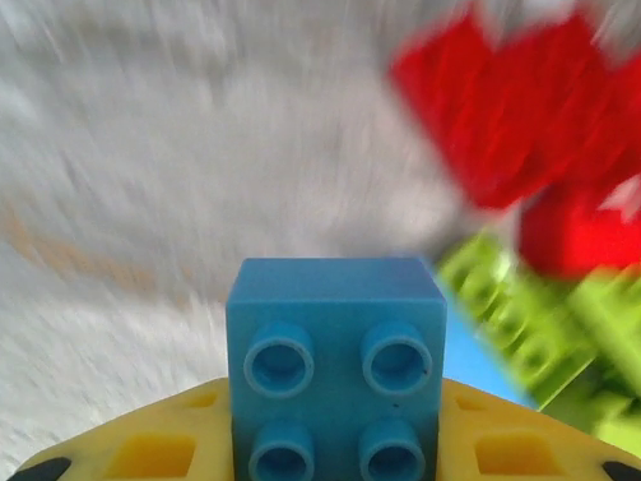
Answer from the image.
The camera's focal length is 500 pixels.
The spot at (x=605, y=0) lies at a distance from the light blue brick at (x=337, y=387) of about 20.2 centimeters.
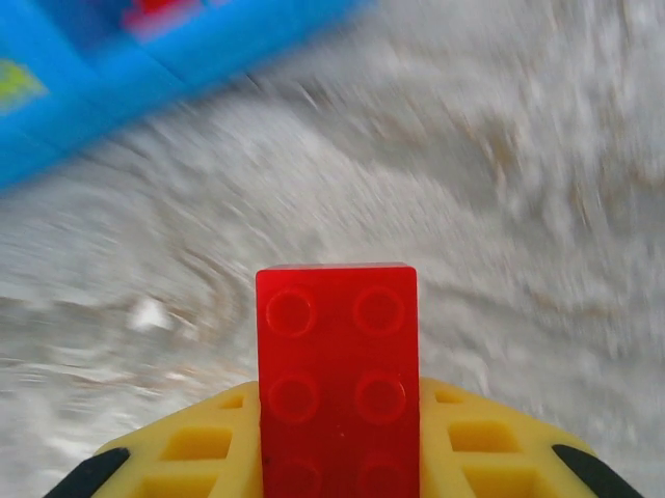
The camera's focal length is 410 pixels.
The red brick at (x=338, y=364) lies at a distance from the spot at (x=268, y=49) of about 19.1 centimeters.
